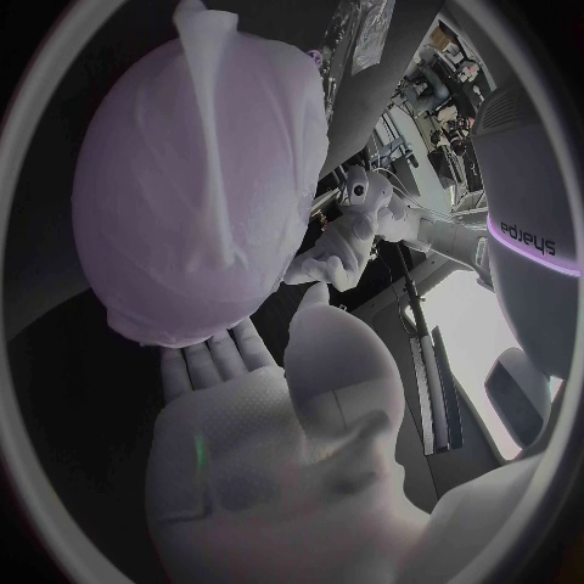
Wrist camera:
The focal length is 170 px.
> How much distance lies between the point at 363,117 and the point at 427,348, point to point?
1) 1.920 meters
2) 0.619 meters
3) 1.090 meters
2)
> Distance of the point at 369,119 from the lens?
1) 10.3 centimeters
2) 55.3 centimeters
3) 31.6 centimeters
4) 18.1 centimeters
3)
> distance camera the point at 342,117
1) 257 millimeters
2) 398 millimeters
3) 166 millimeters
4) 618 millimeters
1)
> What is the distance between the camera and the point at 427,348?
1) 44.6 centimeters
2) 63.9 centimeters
1)
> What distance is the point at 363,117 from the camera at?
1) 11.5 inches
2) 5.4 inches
1)
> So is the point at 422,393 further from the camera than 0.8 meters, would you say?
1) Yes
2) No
2)
